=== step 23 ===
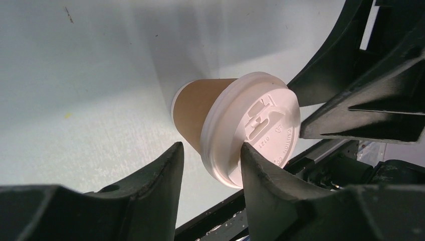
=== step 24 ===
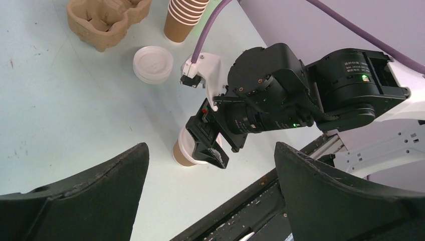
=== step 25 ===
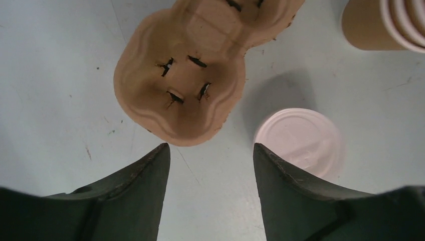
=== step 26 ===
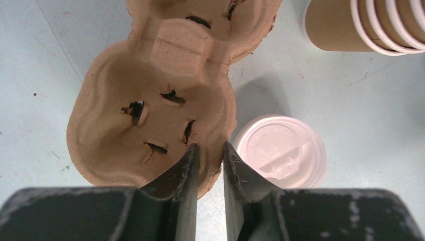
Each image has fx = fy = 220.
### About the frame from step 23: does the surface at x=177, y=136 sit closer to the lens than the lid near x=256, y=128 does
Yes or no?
No.

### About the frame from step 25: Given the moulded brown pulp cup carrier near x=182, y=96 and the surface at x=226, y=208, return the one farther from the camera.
surface at x=226, y=208

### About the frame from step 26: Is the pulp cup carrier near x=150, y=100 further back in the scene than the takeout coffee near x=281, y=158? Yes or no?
No.

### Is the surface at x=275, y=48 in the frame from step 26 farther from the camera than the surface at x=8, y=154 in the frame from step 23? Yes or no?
Yes.

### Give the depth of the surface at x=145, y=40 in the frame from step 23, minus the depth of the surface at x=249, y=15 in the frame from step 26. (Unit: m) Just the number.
0.050

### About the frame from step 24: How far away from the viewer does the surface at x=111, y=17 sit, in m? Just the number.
0.488

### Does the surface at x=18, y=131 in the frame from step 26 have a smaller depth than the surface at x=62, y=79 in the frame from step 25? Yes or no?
Yes.

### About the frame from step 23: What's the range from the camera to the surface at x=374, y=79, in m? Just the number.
0.140

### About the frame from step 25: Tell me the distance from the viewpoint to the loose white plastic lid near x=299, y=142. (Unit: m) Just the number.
0.239

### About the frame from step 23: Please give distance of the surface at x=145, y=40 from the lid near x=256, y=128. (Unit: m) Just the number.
0.125

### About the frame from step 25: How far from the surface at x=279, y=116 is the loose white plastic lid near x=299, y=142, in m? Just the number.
0.037

